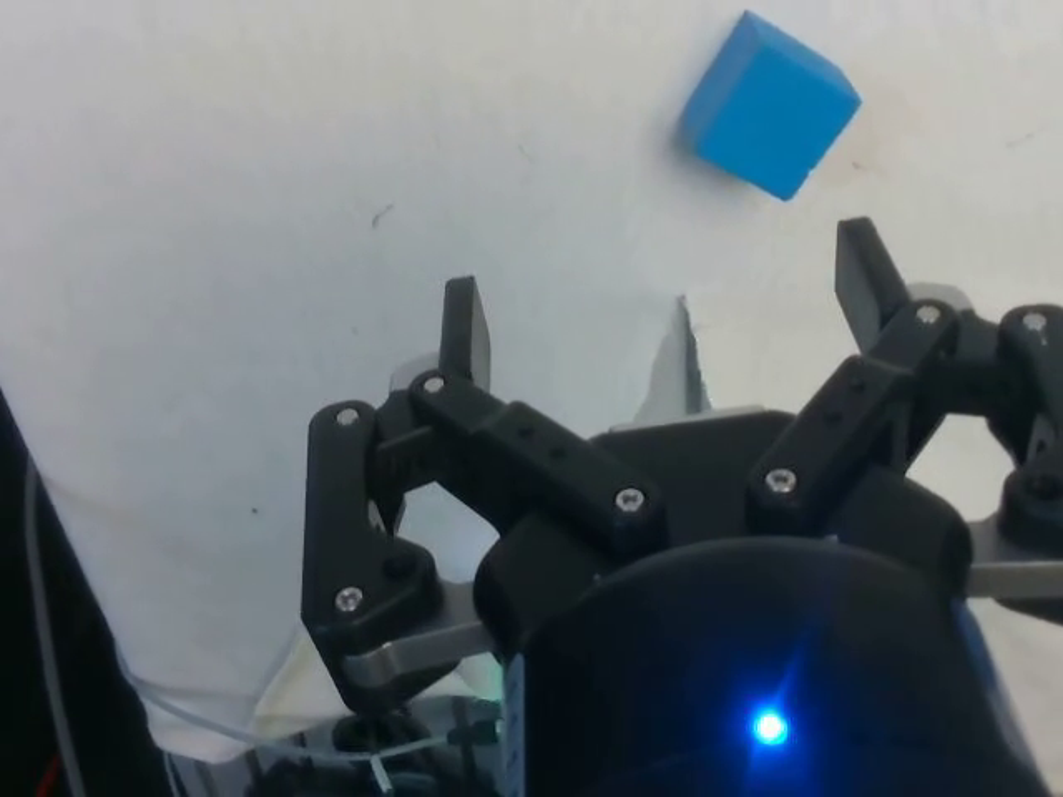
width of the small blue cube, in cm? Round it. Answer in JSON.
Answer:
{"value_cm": 6}
